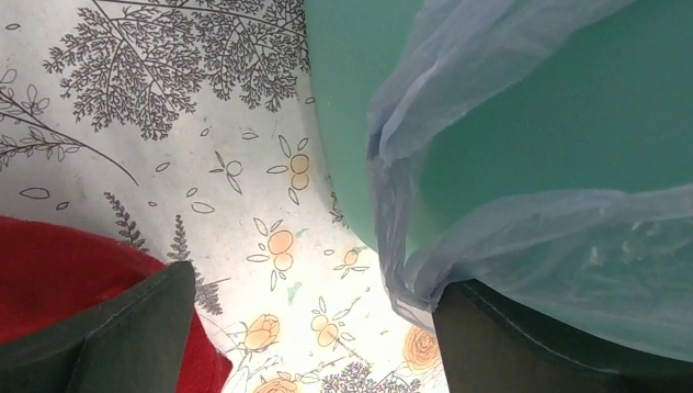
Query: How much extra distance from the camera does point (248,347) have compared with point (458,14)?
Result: The depth gap between point (458,14) and the farther point (248,347) is 9.0 cm.
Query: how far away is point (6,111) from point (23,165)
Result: The distance from point (23,165) to point (6,111) is 1.8 cm.
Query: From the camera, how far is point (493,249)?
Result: Point (493,249) has a depth from the camera of 13.1 cm.
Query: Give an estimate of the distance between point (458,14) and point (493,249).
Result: Straight-line distance, point (458,14) to point (493,249): 6.3 cm.
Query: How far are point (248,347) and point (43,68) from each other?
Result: The straight-line distance between point (248,347) and point (43,68) is 14.1 cm.
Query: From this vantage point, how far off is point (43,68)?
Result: Relative to the camera, point (43,68) sits at a depth of 14.9 cm.
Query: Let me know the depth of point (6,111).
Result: The distance between the lens and point (6,111) is 14.5 cm.
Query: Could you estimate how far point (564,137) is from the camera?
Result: As far as I can tell, point (564,137) is 12.1 cm from the camera.
